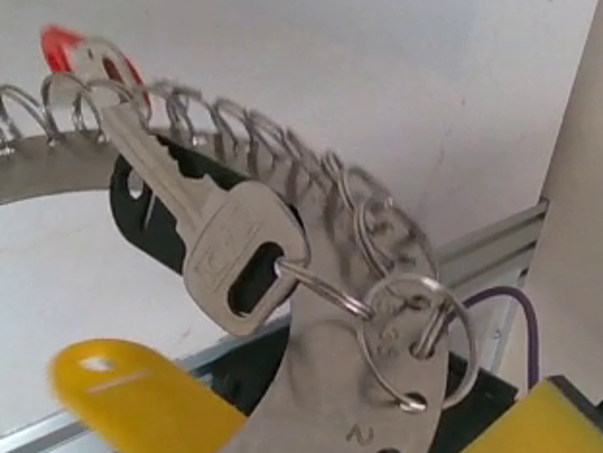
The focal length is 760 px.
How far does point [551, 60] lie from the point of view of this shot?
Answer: 585 mm
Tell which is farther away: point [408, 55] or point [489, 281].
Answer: point [489, 281]
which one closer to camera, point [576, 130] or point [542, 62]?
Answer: point [542, 62]
